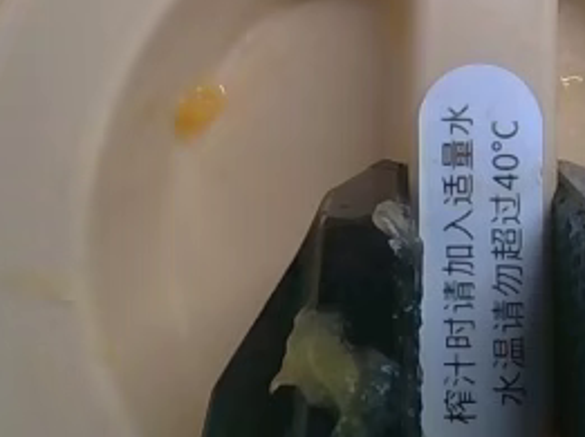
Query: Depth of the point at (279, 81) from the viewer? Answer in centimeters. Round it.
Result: I'd estimate 11 centimeters.
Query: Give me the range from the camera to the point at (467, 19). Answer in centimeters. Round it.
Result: Depth: 10 centimeters.
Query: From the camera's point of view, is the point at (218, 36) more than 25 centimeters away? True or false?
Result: false
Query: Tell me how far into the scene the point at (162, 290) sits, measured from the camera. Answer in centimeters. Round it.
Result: The point at (162, 290) sits about 11 centimeters away.
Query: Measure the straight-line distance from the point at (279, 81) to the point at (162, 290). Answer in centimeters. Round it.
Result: About 3 centimeters apart.
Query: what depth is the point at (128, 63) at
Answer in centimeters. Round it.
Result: Estimated at 10 centimeters.
